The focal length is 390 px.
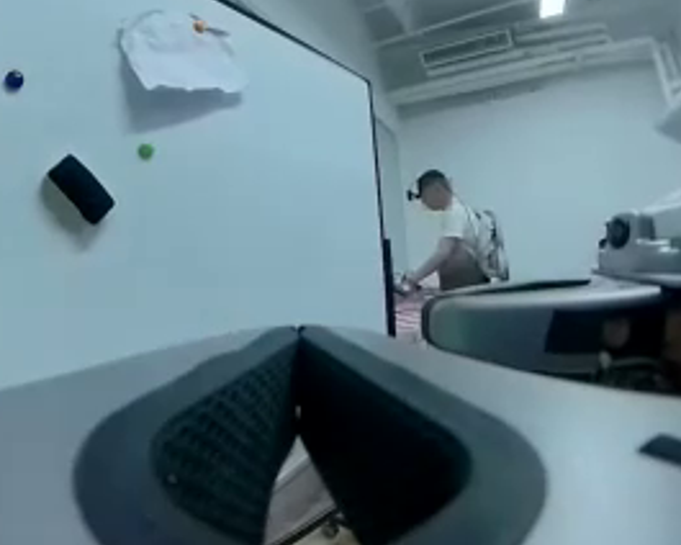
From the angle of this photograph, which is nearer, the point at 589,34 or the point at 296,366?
the point at 296,366

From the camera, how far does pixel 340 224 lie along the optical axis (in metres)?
1.07

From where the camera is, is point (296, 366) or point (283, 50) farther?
point (283, 50)

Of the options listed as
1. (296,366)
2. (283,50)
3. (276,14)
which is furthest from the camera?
(276,14)

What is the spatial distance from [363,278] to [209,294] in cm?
51.6

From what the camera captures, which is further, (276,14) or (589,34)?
(589,34)

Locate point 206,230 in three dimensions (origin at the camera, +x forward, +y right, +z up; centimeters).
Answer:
(72.8, -25.8, 7.4)

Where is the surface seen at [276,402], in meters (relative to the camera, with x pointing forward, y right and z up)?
(0.103, -0.016, -0.034)

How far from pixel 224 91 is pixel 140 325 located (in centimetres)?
51.7

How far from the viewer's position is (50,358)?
50.3 cm

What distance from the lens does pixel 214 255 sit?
29.27 inches

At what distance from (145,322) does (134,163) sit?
0.909 ft

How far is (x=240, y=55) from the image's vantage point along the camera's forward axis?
0.80 meters

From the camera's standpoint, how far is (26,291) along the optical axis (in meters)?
0.47

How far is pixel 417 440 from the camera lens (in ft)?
0.25

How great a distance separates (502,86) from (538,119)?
572mm

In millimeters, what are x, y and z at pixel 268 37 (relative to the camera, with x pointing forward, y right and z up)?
(877, -185, 613)

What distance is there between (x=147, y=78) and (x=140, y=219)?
0.26 meters

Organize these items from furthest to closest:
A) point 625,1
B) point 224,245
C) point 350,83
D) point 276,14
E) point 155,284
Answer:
point 625,1
point 276,14
point 350,83
point 224,245
point 155,284

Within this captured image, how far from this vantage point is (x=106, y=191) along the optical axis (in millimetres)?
533

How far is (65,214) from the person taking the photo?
0.51 m

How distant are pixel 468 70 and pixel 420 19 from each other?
84.9cm

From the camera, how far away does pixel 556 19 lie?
355.3 centimetres
